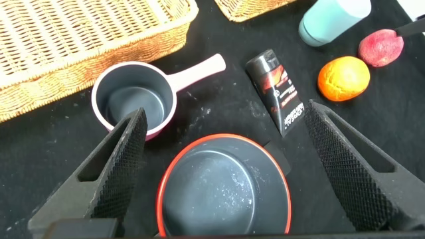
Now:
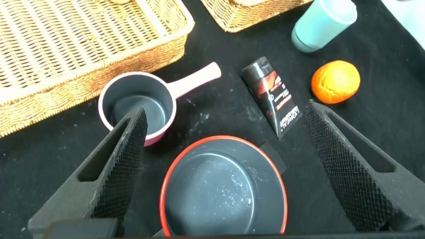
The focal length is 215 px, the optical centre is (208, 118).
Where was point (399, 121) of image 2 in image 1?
[404, 121]
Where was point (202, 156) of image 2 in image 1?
[202, 153]
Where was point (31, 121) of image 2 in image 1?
[18, 112]
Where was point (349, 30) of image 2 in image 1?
[359, 23]
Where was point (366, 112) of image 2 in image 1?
[371, 111]
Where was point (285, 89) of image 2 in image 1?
[292, 85]
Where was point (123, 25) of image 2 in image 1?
[120, 9]
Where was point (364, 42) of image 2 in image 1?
hidden
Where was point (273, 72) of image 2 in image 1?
[280, 67]
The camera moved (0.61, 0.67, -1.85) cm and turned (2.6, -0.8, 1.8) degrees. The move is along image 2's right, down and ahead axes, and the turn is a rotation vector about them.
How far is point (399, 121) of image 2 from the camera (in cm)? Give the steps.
Same point in image 1: (404, 121)
Lens distortion: small
With the camera's turn undone = (404, 121) rotated by (-2.6, 0.8, -1.8) degrees = (410, 125)
Parallax in x = 410 - 399 = 11 px
Pixels from centre = 410 - 208 = 202 px
Depth = (focal length × move right - pixels from centre × move ahead) / parallax = (215 × 0.61 - 202 × (-1.85)) / 11 = (131.15 - (-373.7)) / 11 = 504.85 / 11 = 45.9 cm
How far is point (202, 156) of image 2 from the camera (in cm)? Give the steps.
Same point in image 1: (202, 153)
Lens distortion: small
With the camera's turn undone = (202, 153) rotated by (-2.6, 0.8, -1.8) degrees = (206, 163)
Parallax in y = 163 - 156 = 7 px, too small to triangulate
Estimated depth ≈ 30.5 cm
